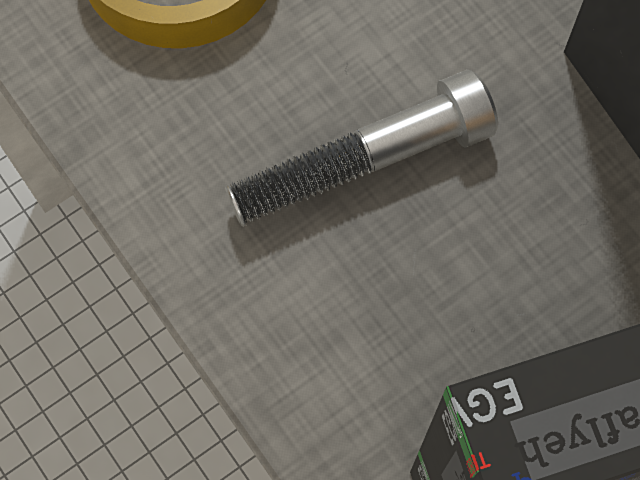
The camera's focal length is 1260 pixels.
Measure the straight-line distance from the point at (506, 137) to the bolt @ (372, 147). (Unit: centimetres) Reply in plain English. My estimate is 6.7 centimeters.
Is distance camera to the point at (100, 410) smaller than 60 centimeters? Reply YES or NO. NO
What's the camera's distance to the bolt @ (372, 147)? (Unit: centimetres) Reply in plain English. I'd say 53.1 centimeters.
From the point at (336, 286), how far is the point at (84, 441)? (Unit: centimetres) Reply in plain English. It comes to 95.4 centimeters.
Compute the depth of the point at (418, 395) in camera coordinates. (Unit: centimetres) Reply in plain English. The point at (418, 395) sits about 52.3 centimeters away.
How far does the camera sit from the point at (506, 137)? (Unit: centimetres) Reply in plain English. I'd say 55.8 centimeters.
depth check: the point at (366, 168) vs the point at (84, 441), which is farther
Reply in plain English. the point at (84, 441)
